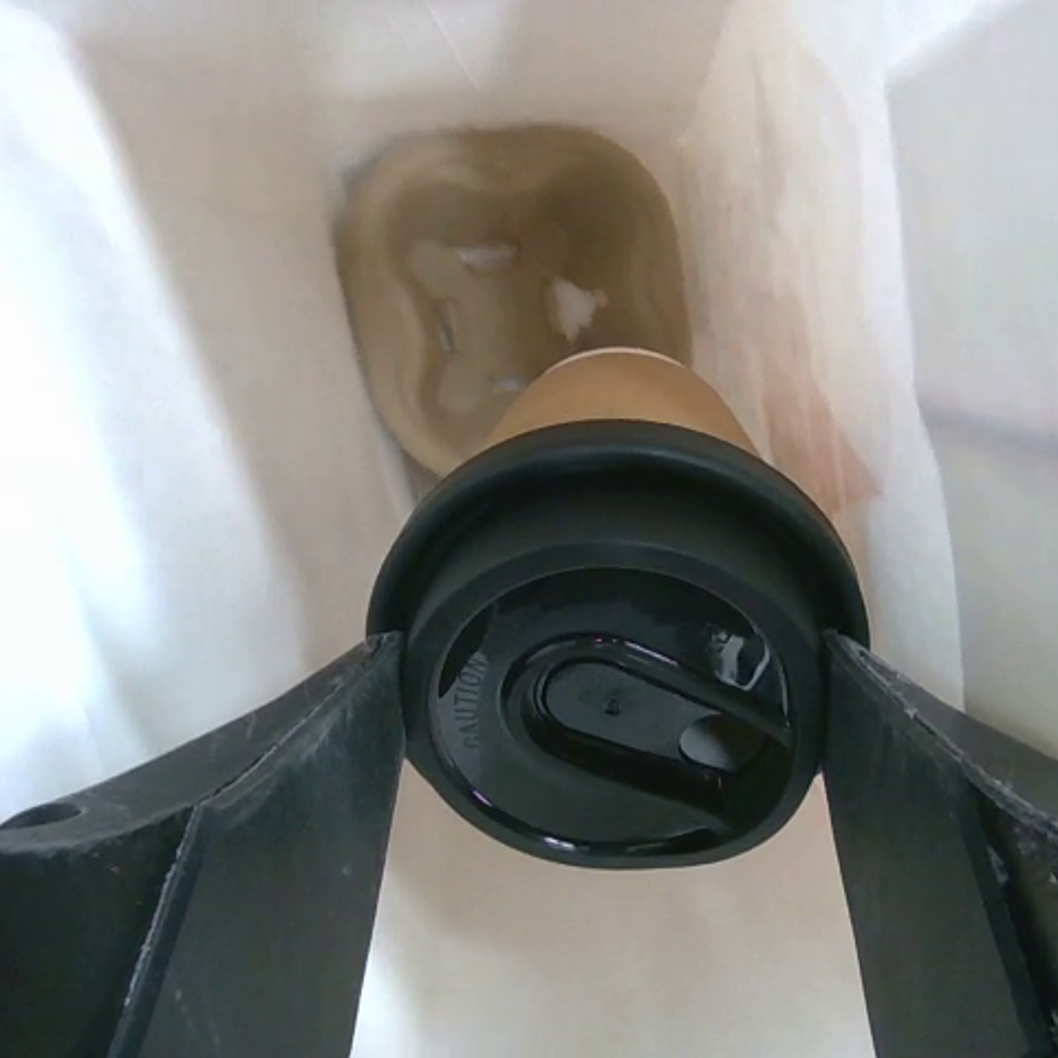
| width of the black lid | 0.07 metres |
